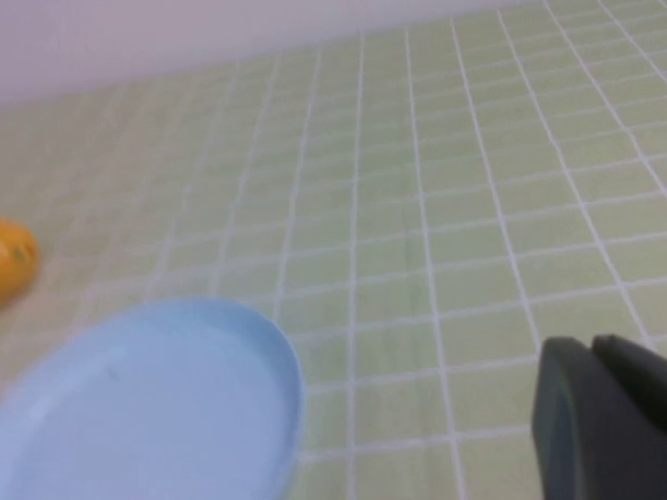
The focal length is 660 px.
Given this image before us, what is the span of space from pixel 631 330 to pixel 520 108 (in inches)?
10.28

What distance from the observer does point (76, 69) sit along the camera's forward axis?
0.782 metres

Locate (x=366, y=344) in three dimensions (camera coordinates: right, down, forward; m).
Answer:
(0.018, 0.053, 0.367)

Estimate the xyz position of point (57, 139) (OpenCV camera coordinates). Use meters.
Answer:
(-0.295, -0.118, 0.719)

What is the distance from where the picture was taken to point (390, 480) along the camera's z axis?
0.969 feet

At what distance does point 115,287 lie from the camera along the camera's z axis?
0.475m

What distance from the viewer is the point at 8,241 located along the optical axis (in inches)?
18.37

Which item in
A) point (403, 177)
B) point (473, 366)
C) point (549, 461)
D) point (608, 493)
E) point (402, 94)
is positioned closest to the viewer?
point (608, 493)

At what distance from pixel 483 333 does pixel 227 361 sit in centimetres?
14.5

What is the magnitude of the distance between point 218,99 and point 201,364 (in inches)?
15.52

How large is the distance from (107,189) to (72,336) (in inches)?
7.71

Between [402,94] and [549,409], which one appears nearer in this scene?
[549,409]

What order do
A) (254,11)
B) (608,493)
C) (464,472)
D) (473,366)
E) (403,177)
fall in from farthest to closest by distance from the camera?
(254,11)
(403,177)
(473,366)
(464,472)
(608,493)

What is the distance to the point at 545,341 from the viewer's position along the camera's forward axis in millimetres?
323

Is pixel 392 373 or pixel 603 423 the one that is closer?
pixel 603 423

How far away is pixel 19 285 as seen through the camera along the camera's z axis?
0.481 metres

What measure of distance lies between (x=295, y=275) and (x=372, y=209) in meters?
0.081

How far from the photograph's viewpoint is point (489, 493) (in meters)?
0.278

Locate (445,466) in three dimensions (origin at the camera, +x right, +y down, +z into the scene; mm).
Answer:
(50, 97, 294)

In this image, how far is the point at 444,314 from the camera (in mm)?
369

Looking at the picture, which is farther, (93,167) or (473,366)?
(93,167)

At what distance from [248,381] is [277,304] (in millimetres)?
64

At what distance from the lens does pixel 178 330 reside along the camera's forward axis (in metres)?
0.411
